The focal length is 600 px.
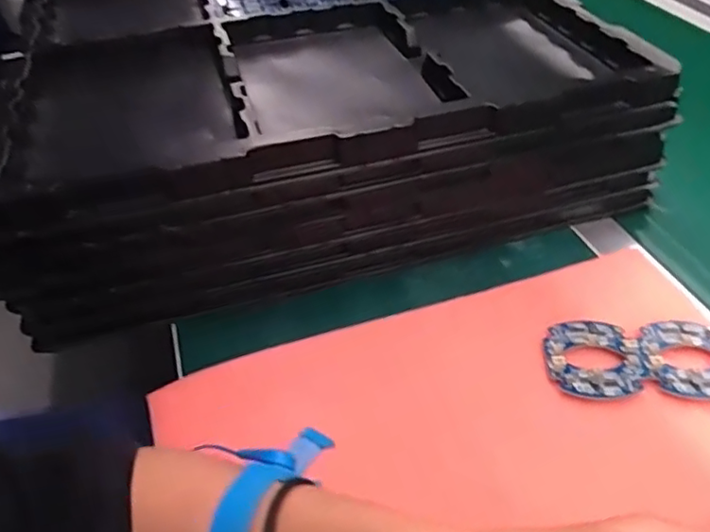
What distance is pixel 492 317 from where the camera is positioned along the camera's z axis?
0.422 m

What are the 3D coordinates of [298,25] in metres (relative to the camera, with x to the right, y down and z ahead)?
(-0.055, -0.238, 0.602)

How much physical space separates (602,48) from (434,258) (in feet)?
0.798

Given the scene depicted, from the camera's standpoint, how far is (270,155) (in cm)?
41.4

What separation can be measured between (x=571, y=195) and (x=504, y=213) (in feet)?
0.205

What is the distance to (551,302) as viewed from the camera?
43.3 centimetres

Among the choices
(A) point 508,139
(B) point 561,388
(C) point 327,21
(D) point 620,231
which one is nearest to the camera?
(B) point 561,388

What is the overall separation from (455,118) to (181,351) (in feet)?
0.893

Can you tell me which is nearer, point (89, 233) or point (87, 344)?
point (89, 233)

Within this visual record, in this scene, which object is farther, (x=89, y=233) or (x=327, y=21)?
(x=327, y=21)

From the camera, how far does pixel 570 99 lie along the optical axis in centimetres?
44.5

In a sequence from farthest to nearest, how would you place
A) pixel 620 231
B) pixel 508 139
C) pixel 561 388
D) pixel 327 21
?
pixel 327 21 → pixel 620 231 → pixel 508 139 → pixel 561 388

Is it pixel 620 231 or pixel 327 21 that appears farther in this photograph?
pixel 327 21

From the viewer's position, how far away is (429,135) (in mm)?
433

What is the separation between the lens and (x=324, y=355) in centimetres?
40.5

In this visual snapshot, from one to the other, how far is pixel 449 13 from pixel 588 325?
372 millimetres

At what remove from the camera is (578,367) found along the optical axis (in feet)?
1.280

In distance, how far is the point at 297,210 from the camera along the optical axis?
43.8cm

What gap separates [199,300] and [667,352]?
0.341m

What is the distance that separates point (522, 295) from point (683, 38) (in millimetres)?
800

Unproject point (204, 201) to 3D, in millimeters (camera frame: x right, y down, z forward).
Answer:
(-101, -43, 413)

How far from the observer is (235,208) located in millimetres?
423

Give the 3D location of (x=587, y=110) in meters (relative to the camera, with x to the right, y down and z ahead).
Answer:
(0.181, -0.121, 0.455)
